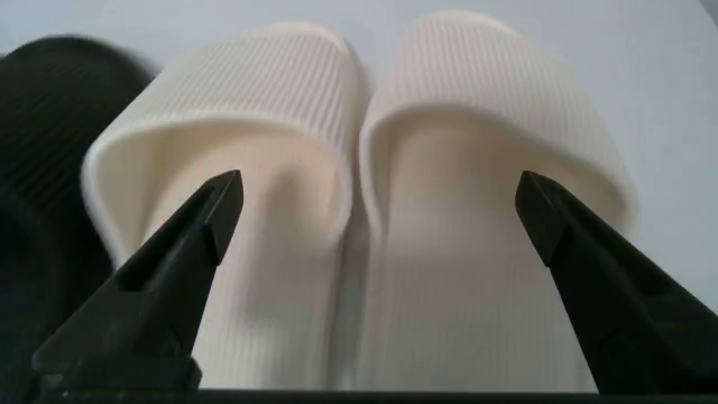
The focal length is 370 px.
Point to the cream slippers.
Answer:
(449, 168)

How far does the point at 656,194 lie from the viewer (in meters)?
0.208

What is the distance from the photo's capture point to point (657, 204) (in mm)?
207
